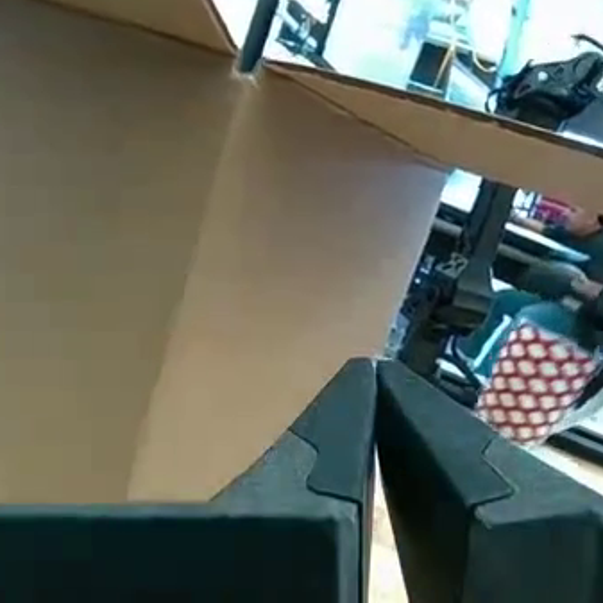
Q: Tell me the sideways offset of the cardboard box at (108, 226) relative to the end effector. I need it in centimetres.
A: left 9.6 centimetres
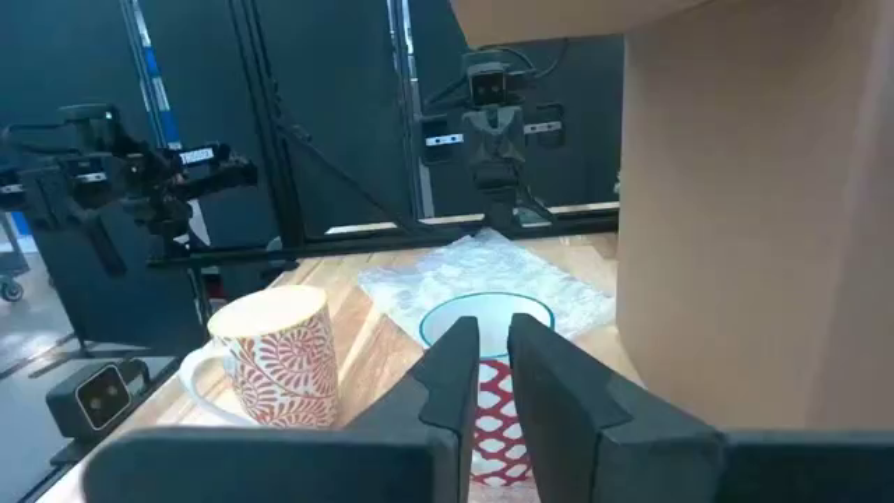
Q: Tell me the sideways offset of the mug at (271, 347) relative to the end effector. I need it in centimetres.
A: left 13.2 centimetres
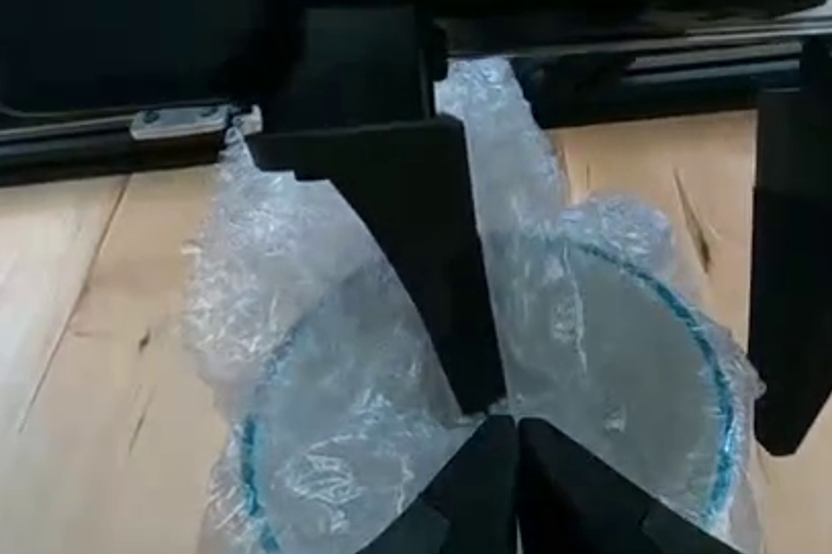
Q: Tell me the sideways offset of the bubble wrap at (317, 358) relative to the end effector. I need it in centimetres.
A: left 3.9 centimetres
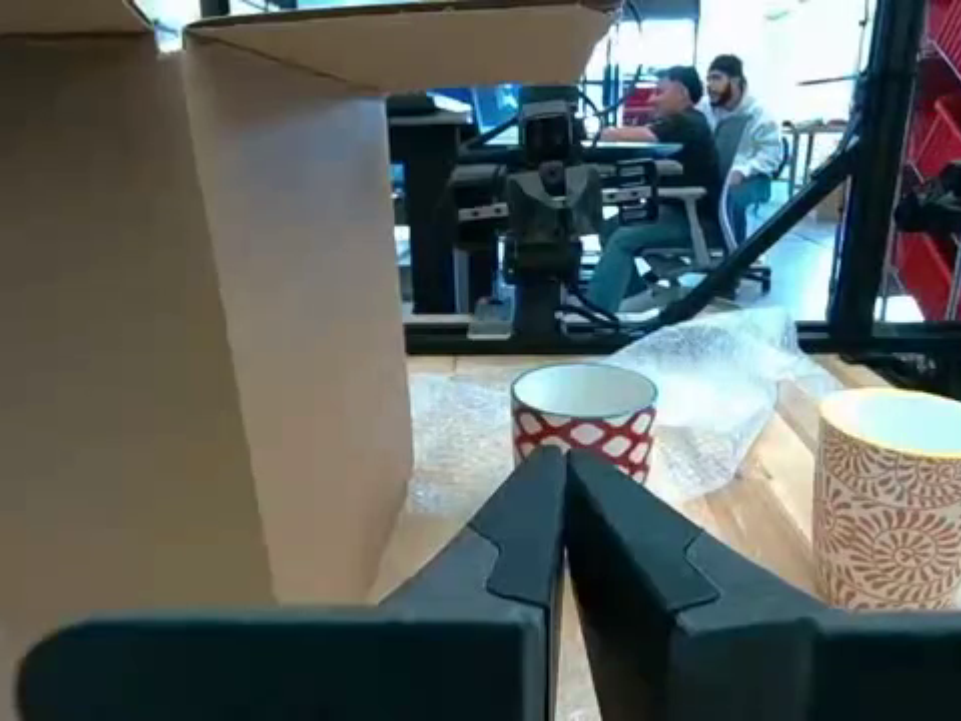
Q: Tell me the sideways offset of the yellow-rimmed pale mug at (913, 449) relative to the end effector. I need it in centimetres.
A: right 18.3 centimetres
